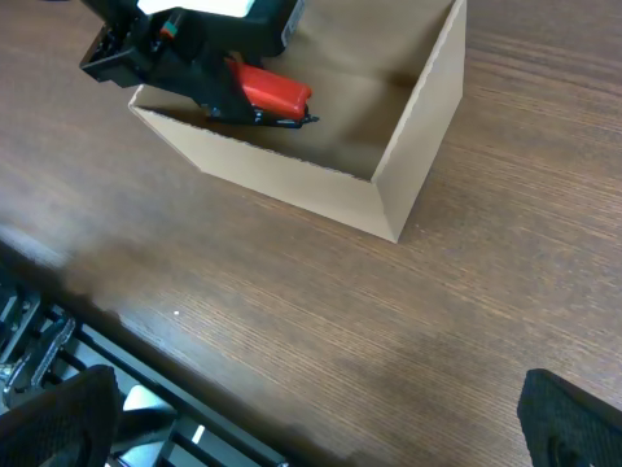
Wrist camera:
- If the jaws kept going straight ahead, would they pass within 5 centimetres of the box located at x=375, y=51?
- No
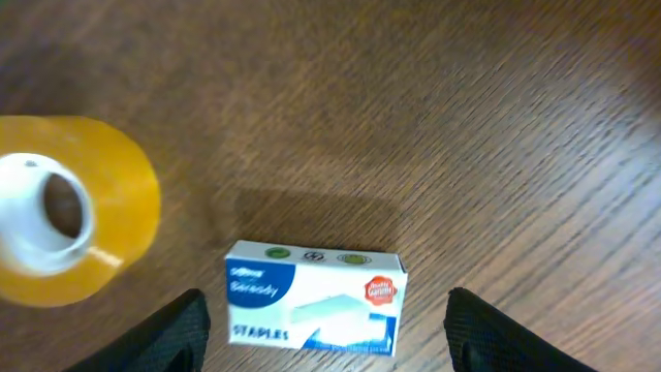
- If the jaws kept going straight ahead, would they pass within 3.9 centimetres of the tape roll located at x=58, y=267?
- No
